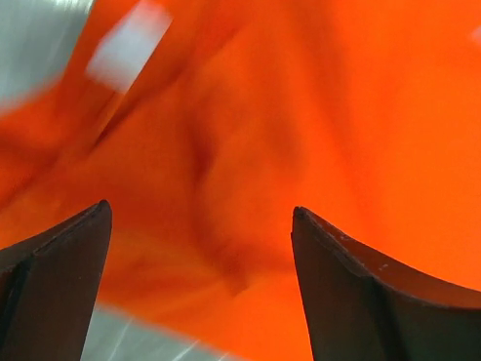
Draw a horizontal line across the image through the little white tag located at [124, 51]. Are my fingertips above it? No.
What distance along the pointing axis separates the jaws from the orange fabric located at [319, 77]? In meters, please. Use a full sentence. Counting only the direction the gripper points, the orange fabric located at [319, 77] is ahead of the jaw tips by 0.106 meters.
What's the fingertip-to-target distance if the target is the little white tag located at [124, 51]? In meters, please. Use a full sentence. Right now, the little white tag located at [124, 51] is 0.093 meters from the gripper tips.
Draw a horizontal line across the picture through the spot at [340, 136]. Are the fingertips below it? Yes.
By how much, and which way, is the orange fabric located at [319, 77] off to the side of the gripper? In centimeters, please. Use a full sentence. Centering the tool tip on the orange fabric located at [319, 77] calls for a sideways translation of 6.7 centimeters right.
